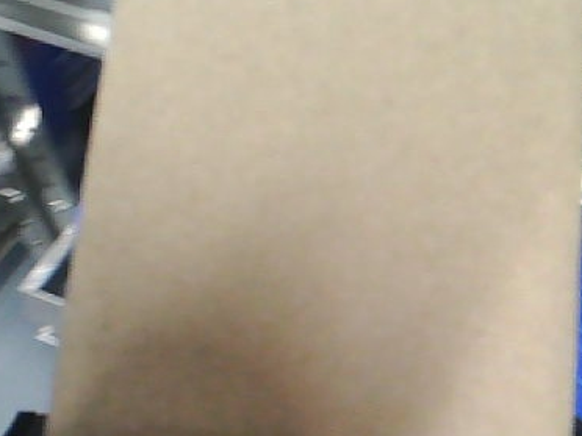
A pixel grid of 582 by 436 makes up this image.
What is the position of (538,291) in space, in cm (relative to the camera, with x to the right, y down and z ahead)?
(2.8, 0.8, 8.6)

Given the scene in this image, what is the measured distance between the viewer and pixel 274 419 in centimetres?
8.3

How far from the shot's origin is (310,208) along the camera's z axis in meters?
0.089

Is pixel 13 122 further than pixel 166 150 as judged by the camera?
Yes

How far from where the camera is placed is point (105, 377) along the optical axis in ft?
0.281

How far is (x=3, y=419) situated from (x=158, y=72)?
47.32 inches

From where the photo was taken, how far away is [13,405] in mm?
1190

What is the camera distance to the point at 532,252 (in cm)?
8.7

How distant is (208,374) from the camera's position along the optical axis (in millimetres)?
85

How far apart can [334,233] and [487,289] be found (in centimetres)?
1.8

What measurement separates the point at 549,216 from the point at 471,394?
0.022 meters

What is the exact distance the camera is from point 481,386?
0.277ft

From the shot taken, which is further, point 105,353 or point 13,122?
point 13,122

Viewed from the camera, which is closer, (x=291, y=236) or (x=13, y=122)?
(x=291, y=236)

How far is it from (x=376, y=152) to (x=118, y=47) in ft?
0.112

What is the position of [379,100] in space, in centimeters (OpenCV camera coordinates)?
(1.0, -1.4, 9.1)

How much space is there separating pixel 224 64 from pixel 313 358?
0.037 meters

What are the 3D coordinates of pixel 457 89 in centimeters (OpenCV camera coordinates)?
(1.9, -1.5, 9.2)

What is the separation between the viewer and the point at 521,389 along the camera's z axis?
0.084 m

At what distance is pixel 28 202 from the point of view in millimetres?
1001

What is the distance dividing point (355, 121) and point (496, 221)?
0.020 meters
